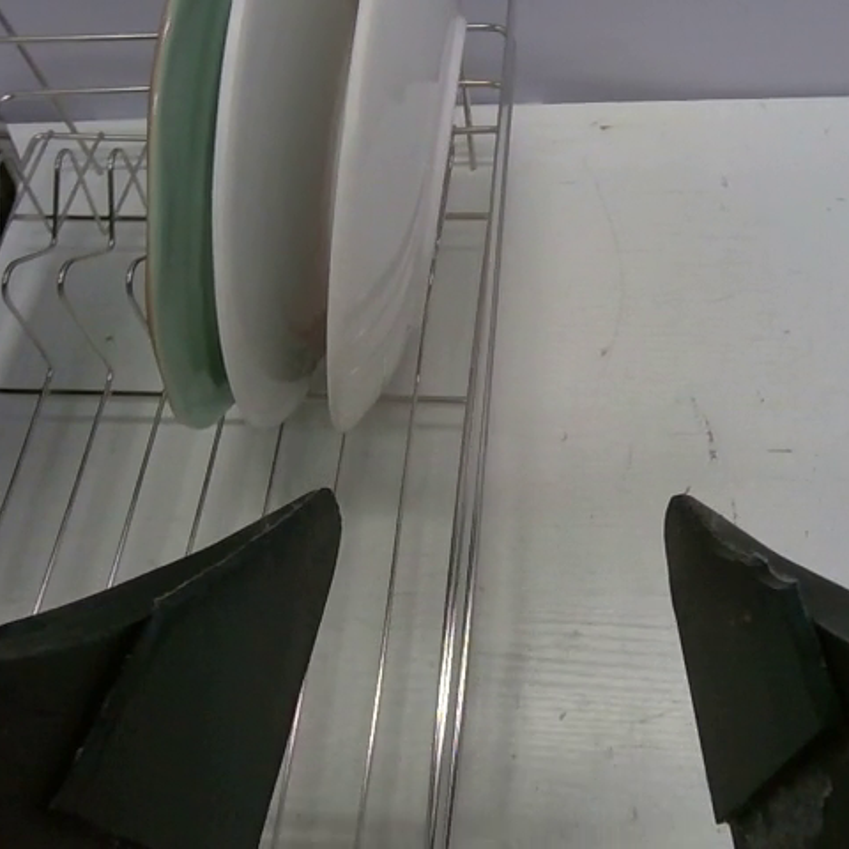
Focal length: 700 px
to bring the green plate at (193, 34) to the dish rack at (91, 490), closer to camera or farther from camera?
farther
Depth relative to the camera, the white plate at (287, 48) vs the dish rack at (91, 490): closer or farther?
closer
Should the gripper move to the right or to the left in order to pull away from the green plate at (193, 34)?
right
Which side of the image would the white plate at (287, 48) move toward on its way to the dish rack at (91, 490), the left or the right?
left
